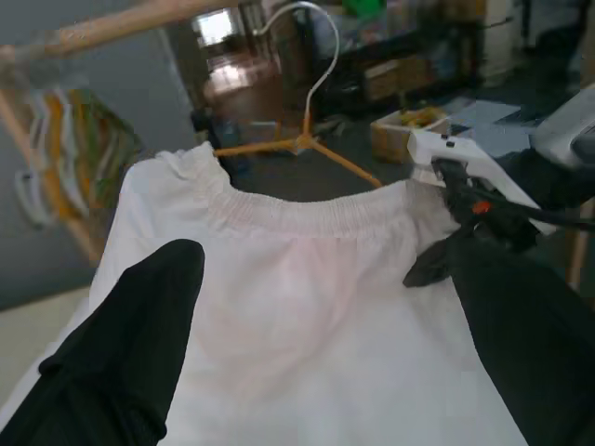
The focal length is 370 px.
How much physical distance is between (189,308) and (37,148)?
52.5cm

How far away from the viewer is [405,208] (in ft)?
1.035

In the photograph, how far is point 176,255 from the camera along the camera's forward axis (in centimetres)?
8.8

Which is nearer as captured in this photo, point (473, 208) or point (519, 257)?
point (519, 257)

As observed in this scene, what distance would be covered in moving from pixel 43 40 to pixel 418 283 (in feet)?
1.824

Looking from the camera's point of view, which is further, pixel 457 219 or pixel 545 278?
pixel 457 219

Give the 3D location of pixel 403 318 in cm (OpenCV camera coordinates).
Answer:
(9.0, 8.0, 31.0)

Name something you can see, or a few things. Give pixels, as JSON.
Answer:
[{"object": "thin yellow wire hanger", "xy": [307, 144]}]

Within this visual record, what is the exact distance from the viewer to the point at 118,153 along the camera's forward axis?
571 mm

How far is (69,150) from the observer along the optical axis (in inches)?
18.95

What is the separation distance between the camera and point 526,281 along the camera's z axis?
0.242 ft

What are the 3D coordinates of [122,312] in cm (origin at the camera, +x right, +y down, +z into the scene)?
(-3.1, 1.6, 6.5)

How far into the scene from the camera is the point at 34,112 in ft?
1.668

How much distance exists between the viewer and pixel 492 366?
0.084 metres

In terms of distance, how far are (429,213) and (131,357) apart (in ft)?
0.922

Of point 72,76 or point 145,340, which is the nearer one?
point 145,340

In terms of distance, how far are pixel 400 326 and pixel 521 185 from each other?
143 mm

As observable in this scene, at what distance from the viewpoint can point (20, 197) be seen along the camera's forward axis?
48.6 cm
